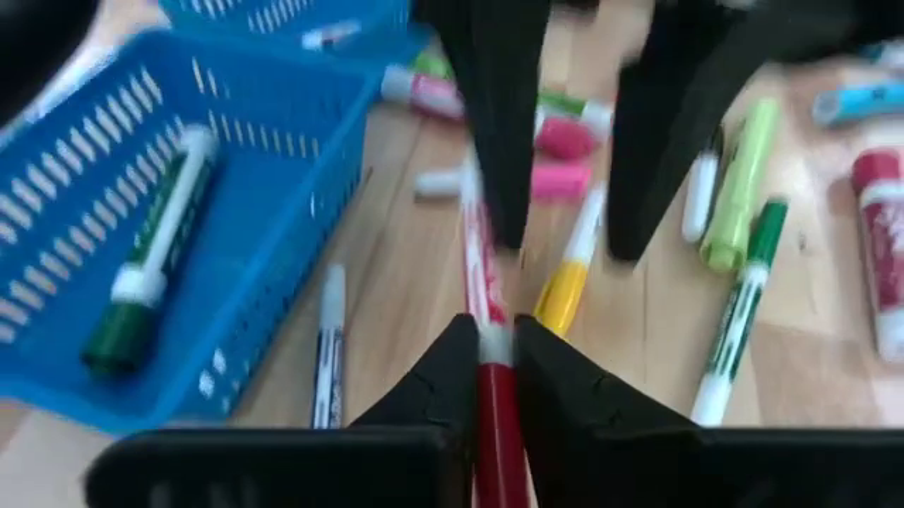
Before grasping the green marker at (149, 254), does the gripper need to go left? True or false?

True

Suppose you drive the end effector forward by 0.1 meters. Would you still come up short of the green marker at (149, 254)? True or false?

False

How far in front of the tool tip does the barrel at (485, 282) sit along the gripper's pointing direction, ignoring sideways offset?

Roughly 0.3 inches.

